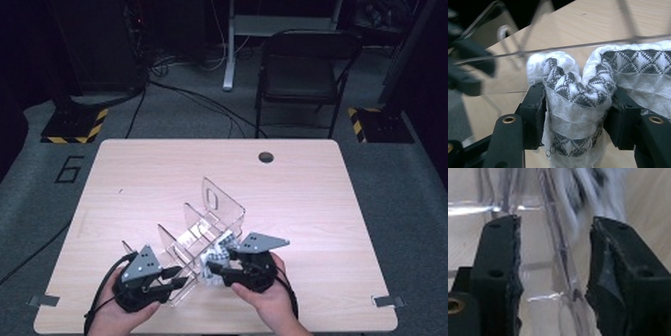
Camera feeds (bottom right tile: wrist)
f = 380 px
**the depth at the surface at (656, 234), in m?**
Its depth is about 0.268 m.

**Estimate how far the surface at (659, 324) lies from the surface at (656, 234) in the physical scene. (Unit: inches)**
7.7 in or so.

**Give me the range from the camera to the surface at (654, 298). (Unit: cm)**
Around 7.7 cm.

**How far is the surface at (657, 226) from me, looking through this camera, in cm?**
Approximately 27.2 cm.

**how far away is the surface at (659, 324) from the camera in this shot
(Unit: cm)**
Its depth is about 8.0 cm.

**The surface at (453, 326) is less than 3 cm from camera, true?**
no

